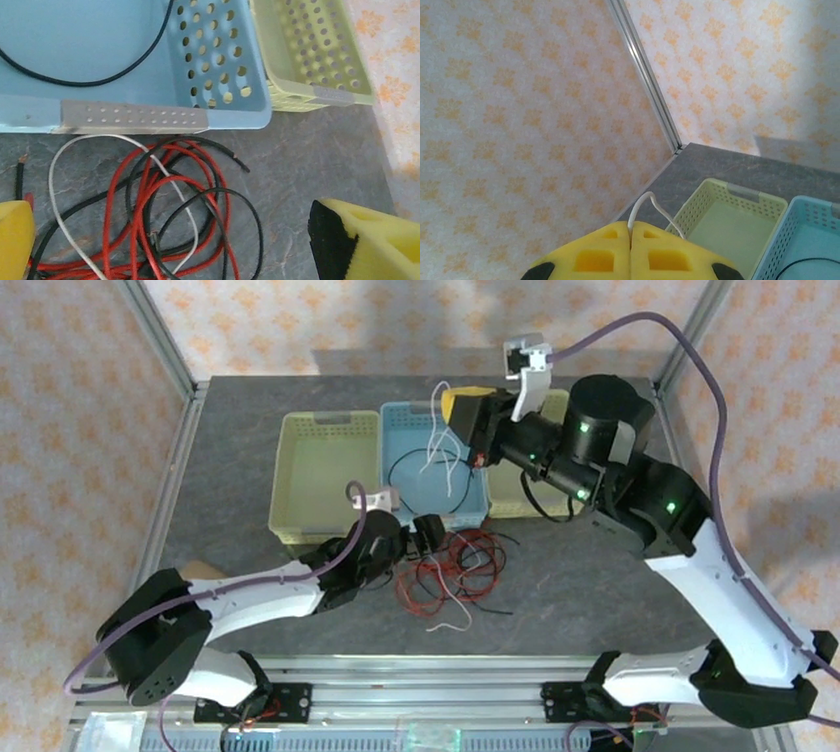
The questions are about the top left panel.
what correction lines the end effector up with the blue basket at (x=128, y=117)? horizontal and vertical
I need it in mm. 18 to the left, 4 up
Would the blue basket at (x=128, y=117) remain out ahead of the end effector after it moves 86 millimeters forward? (Y/N) N.
